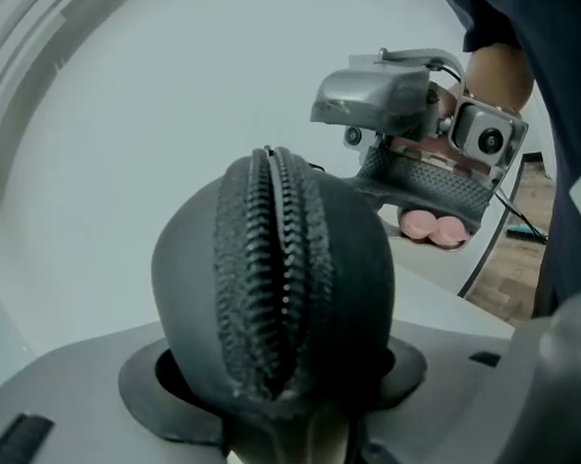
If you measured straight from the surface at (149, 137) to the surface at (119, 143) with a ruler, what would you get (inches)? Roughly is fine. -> 6 in
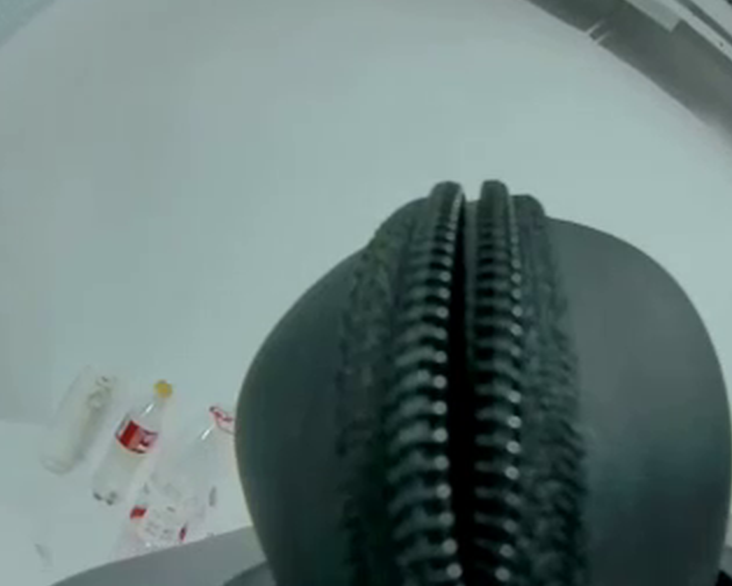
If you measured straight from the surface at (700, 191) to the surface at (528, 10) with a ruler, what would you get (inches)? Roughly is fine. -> 38 in
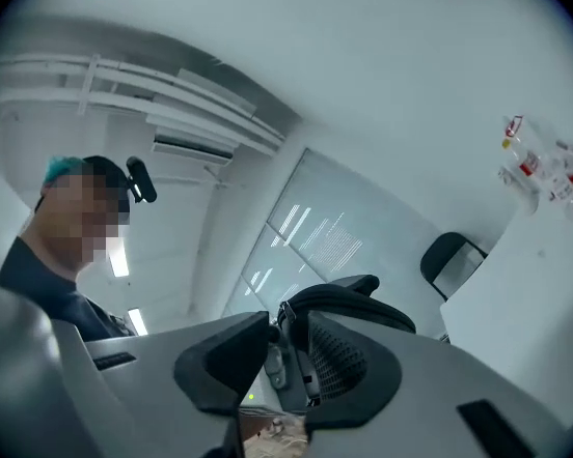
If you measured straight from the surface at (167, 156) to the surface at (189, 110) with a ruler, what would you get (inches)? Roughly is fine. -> 38 in
